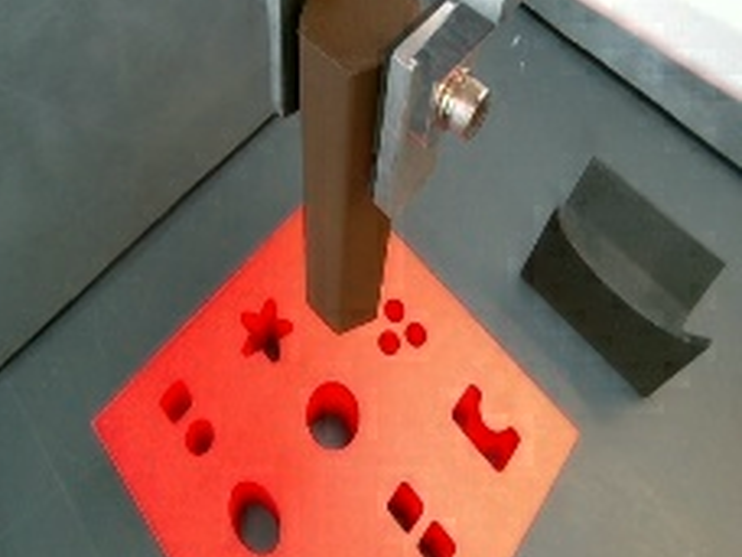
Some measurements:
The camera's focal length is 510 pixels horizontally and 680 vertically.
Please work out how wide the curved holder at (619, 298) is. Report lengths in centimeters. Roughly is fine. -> roughly 15 cm
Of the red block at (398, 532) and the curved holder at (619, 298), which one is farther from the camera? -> the curved holder
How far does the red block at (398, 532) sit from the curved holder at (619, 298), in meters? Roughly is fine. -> roughly 0.21 m
